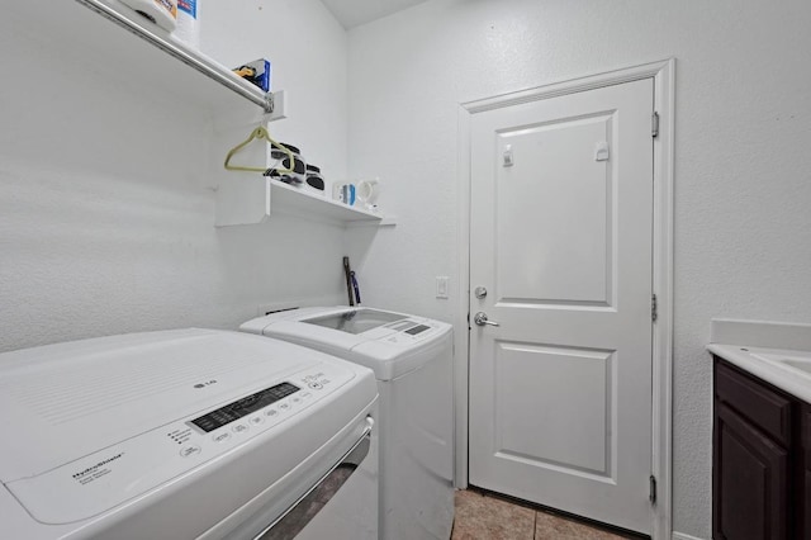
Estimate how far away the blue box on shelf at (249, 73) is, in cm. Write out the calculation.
Endpoints: (232, 70), (271, 70)
True span ~ 13.7 cm
Apparent span = 271 - 232 = 39 px
Focal length ~ 320 px
Depth = focal length * true span / apparent span = 320 * 13.7 / 39 = 112.4 cm
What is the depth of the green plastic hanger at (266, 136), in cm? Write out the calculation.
Endpoints: (224, 158), (294, 158)
True span ~ 25.0 cm
Apparent span = 294 - 224 = 70 px
Depth = focal length * true span / apparent span = 320 * 25.0 / 70 = 114.3 cm
